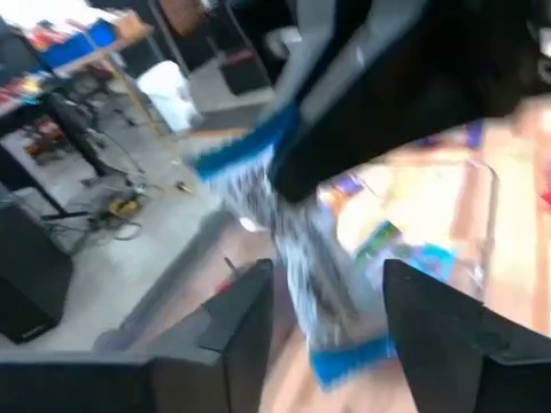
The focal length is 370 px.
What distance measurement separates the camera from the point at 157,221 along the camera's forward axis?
2669 millimetres

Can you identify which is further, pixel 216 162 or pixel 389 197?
pixel 389 197

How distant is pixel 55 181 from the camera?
4.188 m

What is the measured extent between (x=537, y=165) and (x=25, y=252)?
260.6 centimetres

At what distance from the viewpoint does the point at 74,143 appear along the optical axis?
11.296 ft

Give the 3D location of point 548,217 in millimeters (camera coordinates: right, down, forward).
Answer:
(260, 10, 338)

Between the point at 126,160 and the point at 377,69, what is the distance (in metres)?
4.097

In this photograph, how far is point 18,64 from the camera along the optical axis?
9.581 feet

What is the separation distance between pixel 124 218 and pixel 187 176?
59.0 centimetres

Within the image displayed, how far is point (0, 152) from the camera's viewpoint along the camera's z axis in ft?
9.765

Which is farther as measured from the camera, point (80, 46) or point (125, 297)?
point (80, 46)

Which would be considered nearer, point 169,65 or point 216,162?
point 216,162

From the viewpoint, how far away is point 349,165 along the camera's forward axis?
106 mm

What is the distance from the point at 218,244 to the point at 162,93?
386.3cm

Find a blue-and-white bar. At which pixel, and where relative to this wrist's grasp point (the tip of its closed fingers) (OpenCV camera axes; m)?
[304,270], offset (-0.007, 0.000, 0.007)

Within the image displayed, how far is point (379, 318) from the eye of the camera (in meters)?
0.124

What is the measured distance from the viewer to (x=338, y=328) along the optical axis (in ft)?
0.400

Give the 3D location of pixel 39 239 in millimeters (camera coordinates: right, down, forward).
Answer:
(-1542, 216, 2507)
